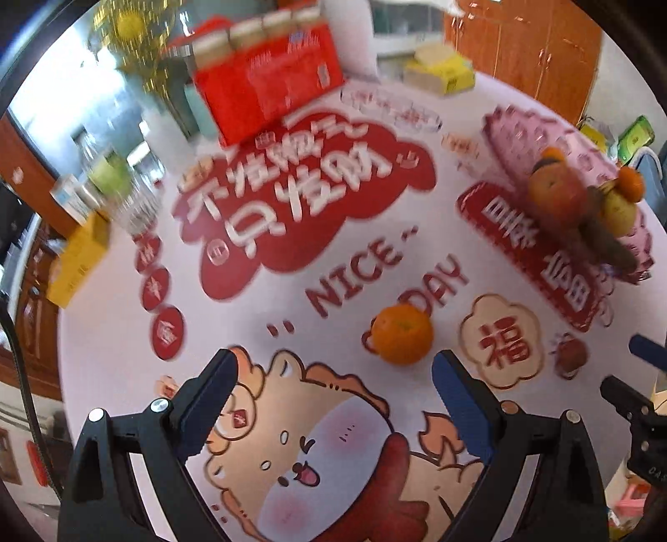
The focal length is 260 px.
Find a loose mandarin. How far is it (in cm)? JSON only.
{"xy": [402, 334], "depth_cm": 16.5}
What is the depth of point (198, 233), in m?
0.285
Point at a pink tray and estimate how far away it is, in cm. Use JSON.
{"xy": [521, 125], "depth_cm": 22.9}
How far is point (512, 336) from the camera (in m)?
0.179
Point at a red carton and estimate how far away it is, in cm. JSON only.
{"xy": [267, 84], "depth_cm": 30.1}
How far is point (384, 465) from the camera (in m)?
0.154
